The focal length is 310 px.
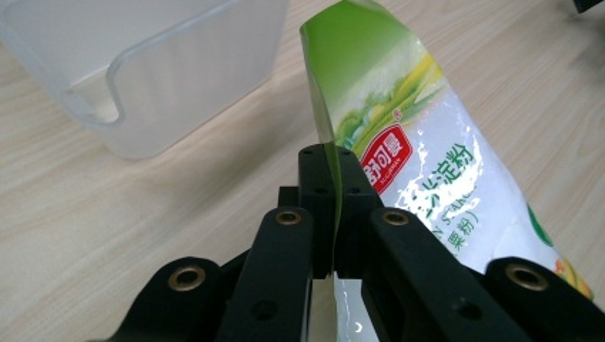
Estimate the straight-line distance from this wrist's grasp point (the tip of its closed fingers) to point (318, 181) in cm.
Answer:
1.9

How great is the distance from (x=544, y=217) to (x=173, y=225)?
10.03 inches

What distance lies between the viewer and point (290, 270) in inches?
2.34

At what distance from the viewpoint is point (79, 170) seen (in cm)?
18.8

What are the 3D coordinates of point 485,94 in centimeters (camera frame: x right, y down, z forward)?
(16.0, -6.7, 26.9)

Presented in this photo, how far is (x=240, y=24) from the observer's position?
0.513ft

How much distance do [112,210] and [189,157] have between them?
54mm

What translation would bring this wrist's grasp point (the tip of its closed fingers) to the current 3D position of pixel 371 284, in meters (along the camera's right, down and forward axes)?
(0.008, 0.027, -0.032)

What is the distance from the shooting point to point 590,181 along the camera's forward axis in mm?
244

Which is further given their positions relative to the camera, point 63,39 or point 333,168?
point 63,39

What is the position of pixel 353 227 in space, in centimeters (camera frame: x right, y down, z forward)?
(1.4, 1.5, 8.5)

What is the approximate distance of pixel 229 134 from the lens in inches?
8.42

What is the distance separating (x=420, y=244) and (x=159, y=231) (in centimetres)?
15.9

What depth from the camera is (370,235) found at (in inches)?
2.97

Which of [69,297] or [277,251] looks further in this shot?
[69,297]

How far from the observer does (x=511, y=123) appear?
0.844 ft

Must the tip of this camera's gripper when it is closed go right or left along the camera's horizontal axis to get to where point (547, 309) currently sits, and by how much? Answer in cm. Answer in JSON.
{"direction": "right", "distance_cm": 3.2}

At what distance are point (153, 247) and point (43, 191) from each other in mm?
73

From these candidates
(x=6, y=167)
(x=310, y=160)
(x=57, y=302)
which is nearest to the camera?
(x=310, y=160)

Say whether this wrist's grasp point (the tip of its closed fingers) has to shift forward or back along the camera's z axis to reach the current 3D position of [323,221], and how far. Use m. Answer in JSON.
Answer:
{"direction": "back", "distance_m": 0.025}

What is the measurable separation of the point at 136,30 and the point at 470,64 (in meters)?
0.281

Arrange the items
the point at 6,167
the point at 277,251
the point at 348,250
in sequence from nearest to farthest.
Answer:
the point at 277,251 < the point at 348,250 < the point at 6,167

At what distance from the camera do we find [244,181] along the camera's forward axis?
20.1 cm

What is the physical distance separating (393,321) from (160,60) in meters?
0.133

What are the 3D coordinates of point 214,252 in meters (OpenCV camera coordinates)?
(-0.051, 0.047, 0.180)

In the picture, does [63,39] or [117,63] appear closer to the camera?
[117,63]

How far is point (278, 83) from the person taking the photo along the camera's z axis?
0.240 meters
